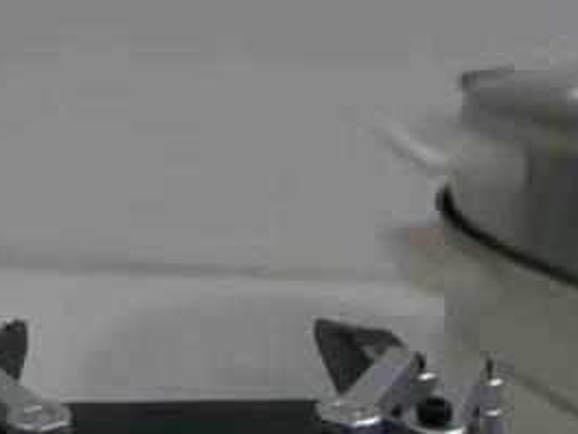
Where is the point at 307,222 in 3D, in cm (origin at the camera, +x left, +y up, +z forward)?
(-1.4, -0.4, 70.9)

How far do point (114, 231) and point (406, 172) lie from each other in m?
0.280

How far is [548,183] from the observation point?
0.336 metres

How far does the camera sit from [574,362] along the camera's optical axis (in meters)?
0.342

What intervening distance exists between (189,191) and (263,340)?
0.172 m

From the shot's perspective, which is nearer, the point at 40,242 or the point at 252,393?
the point at 252,393

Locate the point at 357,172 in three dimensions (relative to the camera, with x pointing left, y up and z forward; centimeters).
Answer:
(-6.1, 4.3, 70.2)

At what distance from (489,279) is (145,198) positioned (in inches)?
15.04

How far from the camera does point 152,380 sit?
0.496 metres

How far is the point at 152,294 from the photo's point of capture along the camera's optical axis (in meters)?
0.638

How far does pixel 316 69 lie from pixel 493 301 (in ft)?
1.140

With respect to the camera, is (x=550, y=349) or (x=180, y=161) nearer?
(x=550, y=349)

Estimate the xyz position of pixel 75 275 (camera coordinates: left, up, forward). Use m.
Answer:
(0.200, -0.055, 0.656)

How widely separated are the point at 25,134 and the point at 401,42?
1.161 ft

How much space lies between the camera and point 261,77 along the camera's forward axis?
2.163ft

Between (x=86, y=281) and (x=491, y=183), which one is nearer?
(x=491, y=183)

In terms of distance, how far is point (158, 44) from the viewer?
63.4cm

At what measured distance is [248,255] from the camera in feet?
2.325

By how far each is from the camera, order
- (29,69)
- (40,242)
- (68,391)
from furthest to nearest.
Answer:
(40,242)
(29,69)
(68,391)

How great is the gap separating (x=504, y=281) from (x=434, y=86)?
35.8 cm

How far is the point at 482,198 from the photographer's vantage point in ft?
1.238

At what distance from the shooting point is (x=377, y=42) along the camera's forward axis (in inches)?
26.28

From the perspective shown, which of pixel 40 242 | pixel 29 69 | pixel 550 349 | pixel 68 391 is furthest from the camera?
pixel 40 242
